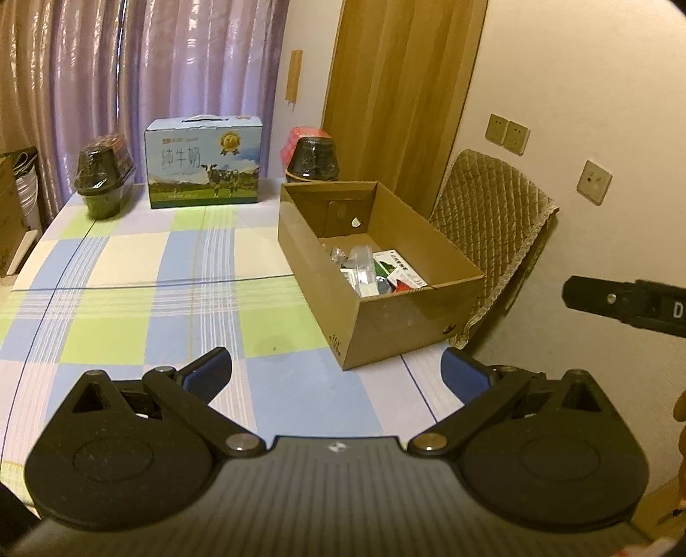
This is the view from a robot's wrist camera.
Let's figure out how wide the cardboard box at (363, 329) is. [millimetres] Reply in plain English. I'd put it at 245 millimeters.
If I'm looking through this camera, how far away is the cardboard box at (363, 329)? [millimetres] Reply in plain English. I'd estimate 379 millimeters.
